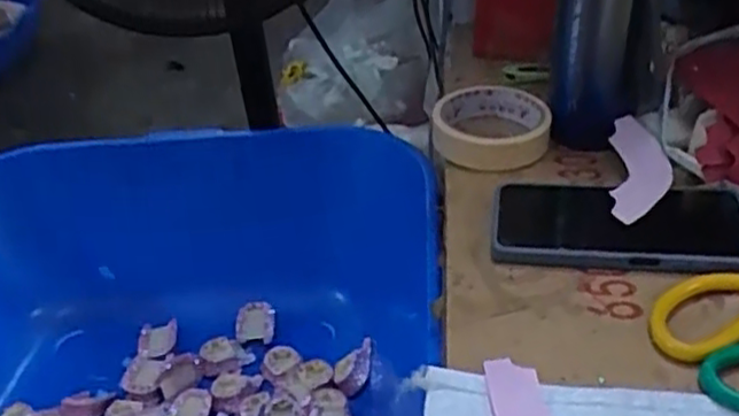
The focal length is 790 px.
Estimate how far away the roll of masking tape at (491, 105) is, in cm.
64.1
